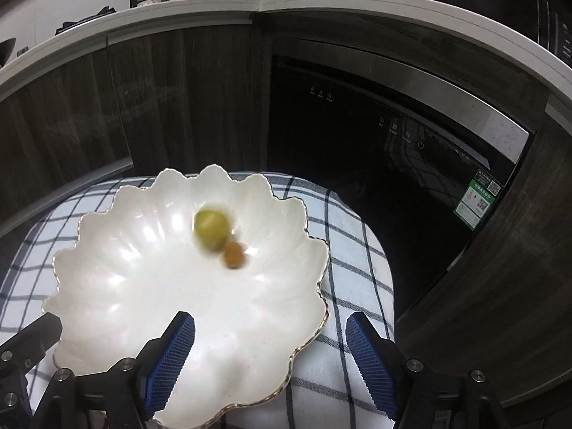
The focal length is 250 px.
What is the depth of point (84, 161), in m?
0.47
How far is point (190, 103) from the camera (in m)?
0.53
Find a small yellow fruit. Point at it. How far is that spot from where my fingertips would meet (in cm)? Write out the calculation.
Where the fingertips would meet: pixel (271, 315), depth ≈ 12.9 cm
Small yellow fruit: pixel (212, 228), depth ≈ 26.9 cm
Forward = object depth - fingertip depth = 26.9 - 12.9 = 14.0 cm
Right of the fingertips ≈ -6.5 cm
Down from the fingertips ≈ -5.7 cm
Total distance = √(forward² + right² + down²) = √(14.0² + (-6.5)² + (-5.7)²) = 16.5 cm
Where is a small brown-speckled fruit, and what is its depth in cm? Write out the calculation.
Position in the image: (234, 250)
Opposite edges: (234, 241), (234, 268)
Size in the image = 268 - 241 = 27 px
True size ≈ 3.1 cm
Distance from the camera = focal length · true size / size in the image = 250 · 3.1 / 27 = 28.7 cm
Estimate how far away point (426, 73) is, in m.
0.23
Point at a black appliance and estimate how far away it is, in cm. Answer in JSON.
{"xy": [407, 147], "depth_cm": 32.8}
